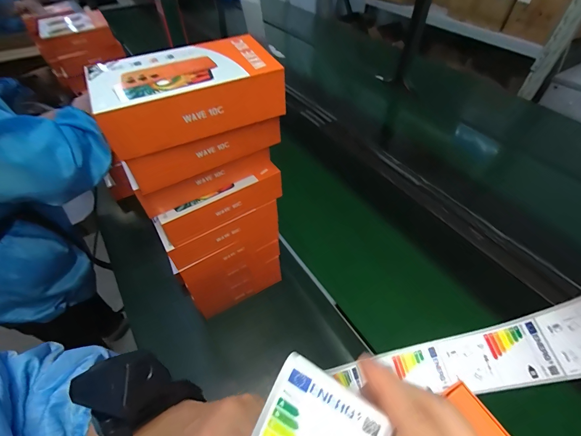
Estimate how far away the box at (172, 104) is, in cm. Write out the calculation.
Edge pixels: (93, 116), (284, 73)
Actual size ≈ 21.3 cm
Size in pixels = sqrt((284 - 93)^2 + (116 - 73)^2) = 196 px
Focal length ≈ 300 px
Distance = focal length * actual size / size in pixels = 300 * 21.3 / 196 = 32.6 cm
